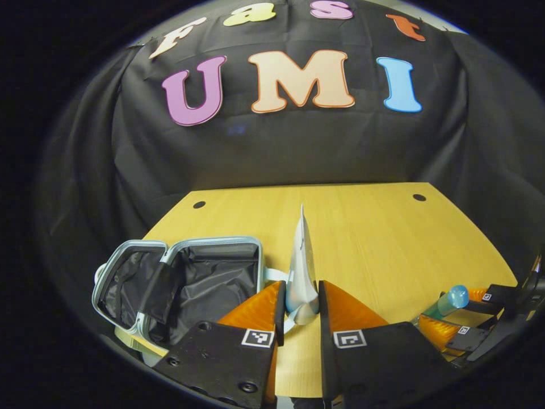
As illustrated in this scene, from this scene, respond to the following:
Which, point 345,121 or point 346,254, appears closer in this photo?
point 346,254

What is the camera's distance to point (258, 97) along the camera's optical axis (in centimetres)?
51.1

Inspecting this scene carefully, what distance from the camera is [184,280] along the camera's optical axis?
0.343 m

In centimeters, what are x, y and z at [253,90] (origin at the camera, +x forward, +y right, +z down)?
(49.6, -8.4, -42.9)

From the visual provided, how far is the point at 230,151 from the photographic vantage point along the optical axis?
0.650 metres

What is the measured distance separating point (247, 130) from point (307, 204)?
0.360 meters

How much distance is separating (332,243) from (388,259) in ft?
0.459

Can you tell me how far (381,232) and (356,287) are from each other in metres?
0.198

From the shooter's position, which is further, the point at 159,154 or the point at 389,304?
the point at 159,154

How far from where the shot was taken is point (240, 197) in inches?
26.93

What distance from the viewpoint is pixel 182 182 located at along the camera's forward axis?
2.528 feet

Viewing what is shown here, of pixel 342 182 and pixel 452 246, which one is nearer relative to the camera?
pixel 452 246

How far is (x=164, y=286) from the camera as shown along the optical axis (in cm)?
28.5

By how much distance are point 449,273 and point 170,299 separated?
605mm

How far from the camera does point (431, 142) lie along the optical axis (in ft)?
1.525

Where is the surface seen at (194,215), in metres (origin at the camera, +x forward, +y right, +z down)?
(0.616, -0.285, 0.043)

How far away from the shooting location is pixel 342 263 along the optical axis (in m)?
0.347

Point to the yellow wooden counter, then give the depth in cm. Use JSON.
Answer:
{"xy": [363, 238], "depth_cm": 39.8}

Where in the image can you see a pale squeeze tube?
(301, 267)
